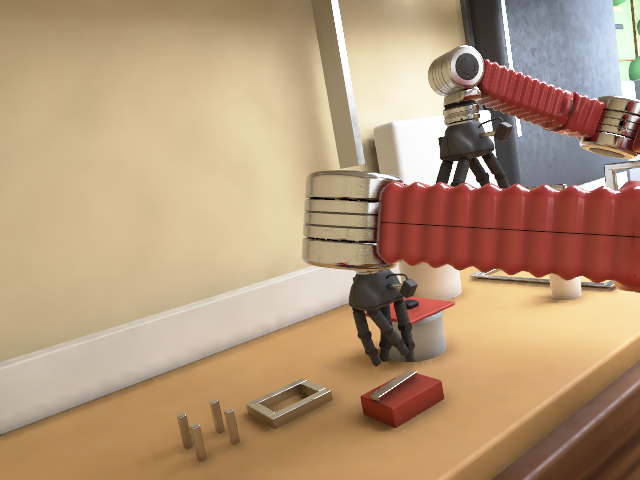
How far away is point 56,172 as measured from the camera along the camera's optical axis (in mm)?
1269

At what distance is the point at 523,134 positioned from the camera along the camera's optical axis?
7.098ft

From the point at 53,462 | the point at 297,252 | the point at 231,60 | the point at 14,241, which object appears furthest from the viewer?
the point at 297,252

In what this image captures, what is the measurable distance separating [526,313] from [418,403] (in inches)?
20.38

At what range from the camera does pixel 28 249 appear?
4.048 ft

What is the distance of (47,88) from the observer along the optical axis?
1257mm

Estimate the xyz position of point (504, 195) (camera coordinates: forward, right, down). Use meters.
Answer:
(0.418, 0.153, -0.037)

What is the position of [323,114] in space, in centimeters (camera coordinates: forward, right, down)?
(174.8, 1.2, -43.6)

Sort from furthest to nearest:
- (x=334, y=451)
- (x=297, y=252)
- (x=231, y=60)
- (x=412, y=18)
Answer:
(x=412, y=18) → (x=297, y=252) → (x=231, y=60) → (x=334, y=451)

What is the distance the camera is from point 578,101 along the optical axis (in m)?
0.885

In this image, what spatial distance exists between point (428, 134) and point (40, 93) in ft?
4.032

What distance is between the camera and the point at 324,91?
1750mm

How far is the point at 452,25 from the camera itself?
213.7 centimetres

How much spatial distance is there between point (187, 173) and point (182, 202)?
3.40 inches

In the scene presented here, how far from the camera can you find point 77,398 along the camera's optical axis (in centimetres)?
113.3

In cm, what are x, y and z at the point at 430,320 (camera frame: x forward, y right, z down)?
(103.0, 22.6, 16.5)

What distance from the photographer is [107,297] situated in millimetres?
1340

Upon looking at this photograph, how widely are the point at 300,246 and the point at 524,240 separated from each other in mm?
1303

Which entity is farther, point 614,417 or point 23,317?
point 23,317

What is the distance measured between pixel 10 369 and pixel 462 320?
40.27 inches

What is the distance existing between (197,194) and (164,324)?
418 mm

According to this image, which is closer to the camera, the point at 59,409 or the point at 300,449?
the point at 300,449

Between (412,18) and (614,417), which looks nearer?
(614,417)
